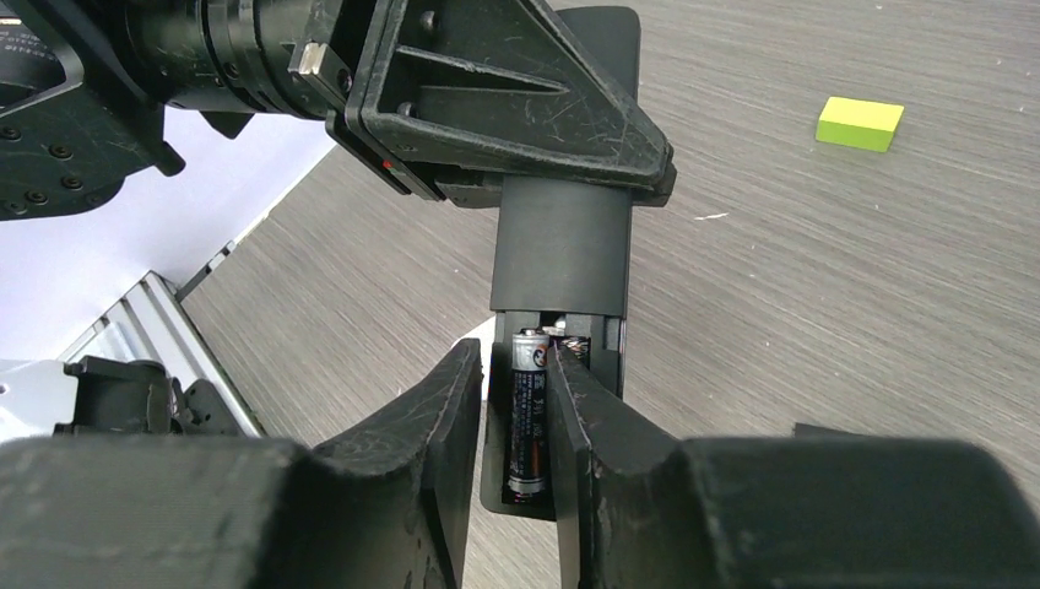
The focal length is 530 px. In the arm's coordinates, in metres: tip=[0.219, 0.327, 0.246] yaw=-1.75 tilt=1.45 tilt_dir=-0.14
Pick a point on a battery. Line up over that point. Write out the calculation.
Battery: pixel (529, 444)
Where the gripper would land: (512, 356)
Offset right in the picture ≈ 0.004 m
Offset up in the picture ≈ -0.024 m
Picture right, in the arm's axes = (cos(yaw), sin(yaw)) = (cos(-1.75), sin(-1.75)) = (-0.178, -0.984)
Picture up, in the arm's axes = (-sin(yaw), cos(yaw)) = (0.984, -0.178)
Move = offset right × picture right + offset up × picture up = 0.004 × (-0.178, -0.984) + (-0.024) × (0.984, -0.178) = (-0.024, 0.000) m
Target = tip + move = (0.219, 0.327) + (-0.024, 0.000) = (0.195, 0.327) m
Distance to move = √((-0.024)² + 0.000²) = 0.024 m
Lined up to begin with (within 0.02 m)? 0.024 ≥ 0.02, so no
